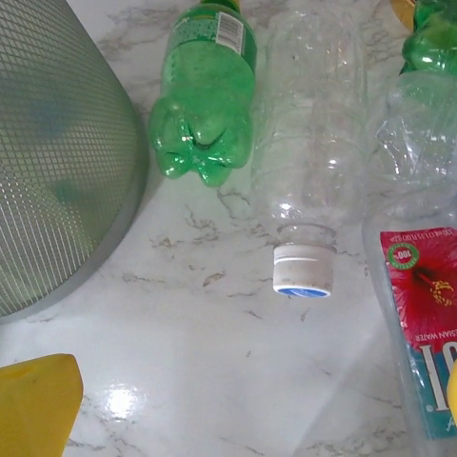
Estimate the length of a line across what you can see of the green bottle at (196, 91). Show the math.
Actual size ≈ 6.0 cm
Edges: (161, 89), (254, 95)
Apparent size = √((254 − 161)² + (95 − 89)²) = 93 px
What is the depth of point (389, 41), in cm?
26.7
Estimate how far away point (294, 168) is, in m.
0.195
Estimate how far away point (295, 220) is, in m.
0.191
